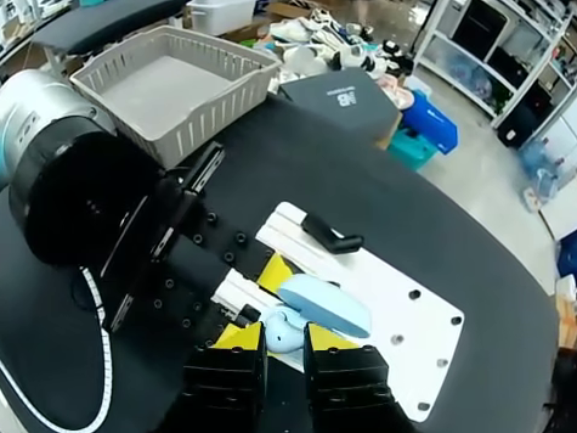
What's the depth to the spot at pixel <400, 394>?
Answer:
roughly 0.221 meters
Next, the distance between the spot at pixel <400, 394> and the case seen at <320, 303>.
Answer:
roughly 0.234 meters
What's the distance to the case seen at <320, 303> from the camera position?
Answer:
roughly 0.103 meters
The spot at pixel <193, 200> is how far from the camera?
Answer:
roughly 0.133 meters
